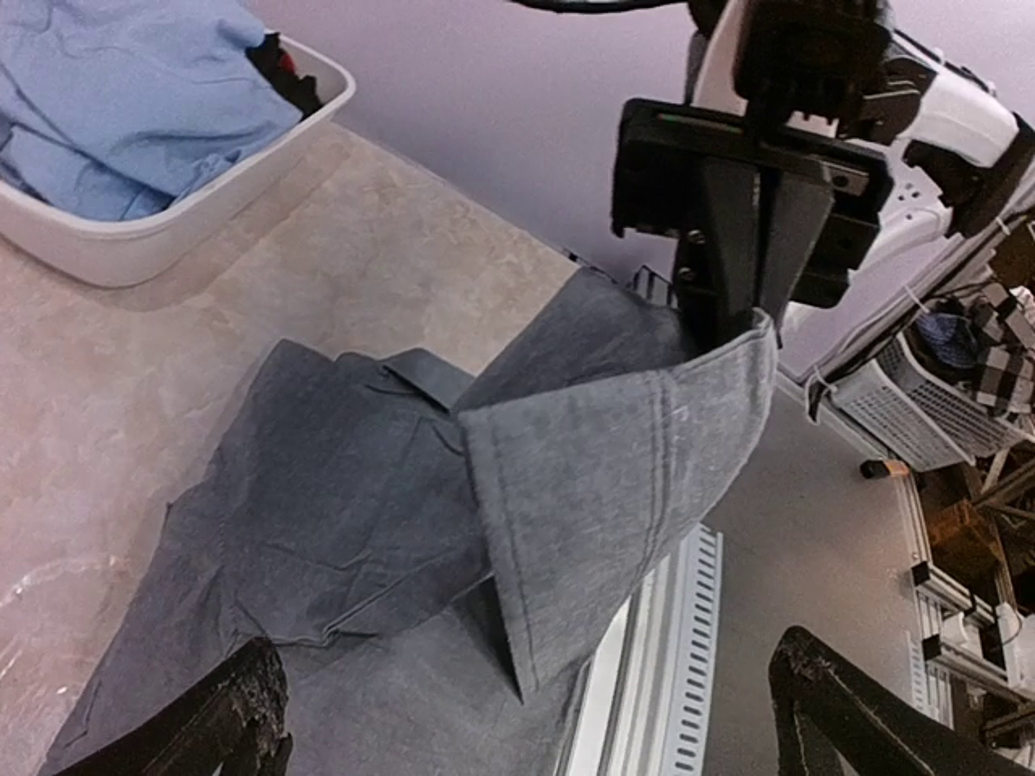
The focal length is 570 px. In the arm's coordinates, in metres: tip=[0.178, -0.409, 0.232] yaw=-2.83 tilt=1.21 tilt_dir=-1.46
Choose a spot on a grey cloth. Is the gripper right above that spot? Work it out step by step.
Grey cloth: at (346, 521)
Where the gripper would land: (333, 738)
Gap right in the picture ≈ -0.006 m, ignoring height (the point only appears right of the landing spot because of the viewpoint)
Gap up in the picture ≈ 0.118 m
Picture right, in the arm's axes = (cos(yaw), sin(yaw)) = (cos(-2.83), sin(-2.83)) = (-0.952, -0.307)
Picture up, in the arm's axes = (-sin(yaw), cos(yaw)) = (0.307, -0.952)
Move = gap right · picture right + gap up · picture up = -0.006 · (-0.952, -0.307) + 0.118 · (0.307, -0.952) = (0.042, -0.110) m
Goal = tip + move = (0.178, -0.409) + (0.042, -0.110) = (0.220, -0.519) m
Distance to move = √(0.042² + (-0.110)²) = 0.118 m
Lined up (within 0.02 m)? 0.118 ≥ 0.02, so no
